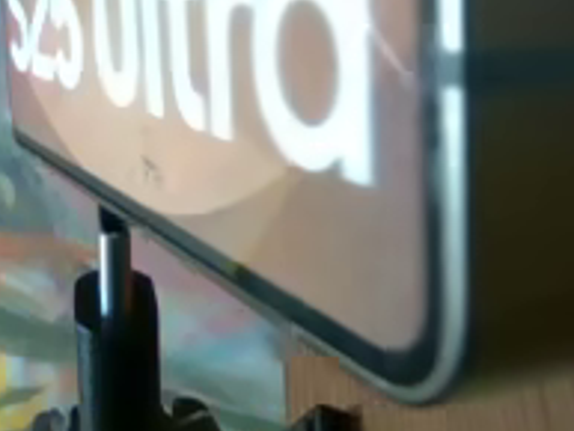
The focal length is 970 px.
Operator: What's the range from the camera to pixel <289, 81>?
Robot: 46 millimetres
Operator: How far into the scene is pixel <527, 28>, counting from the camera?
Robot: 37 millimetres
Operator: Estimate depth: pixel <55, 108>.
Robot: 84 millimetres
Operator: If I'm looking through this camera, how far away is pixel <328, 46>?
Robot: 43 millimetres
